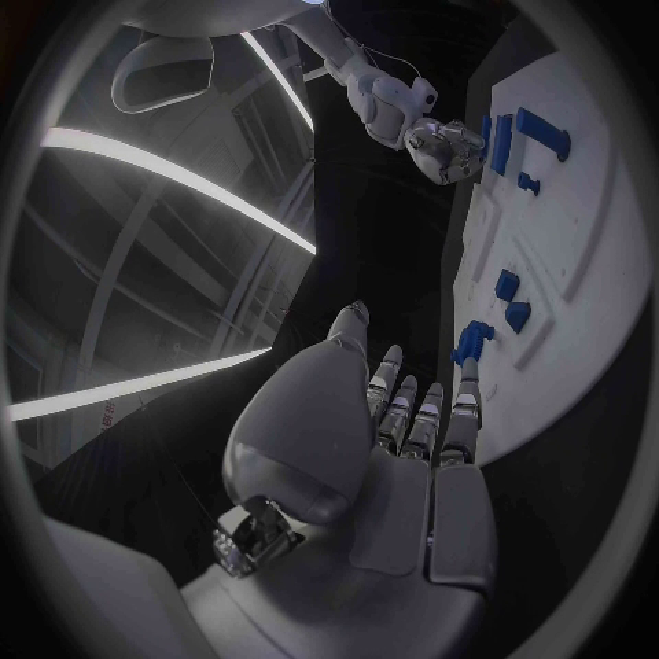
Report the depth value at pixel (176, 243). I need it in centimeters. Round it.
I'd estimate 160 centimeters.
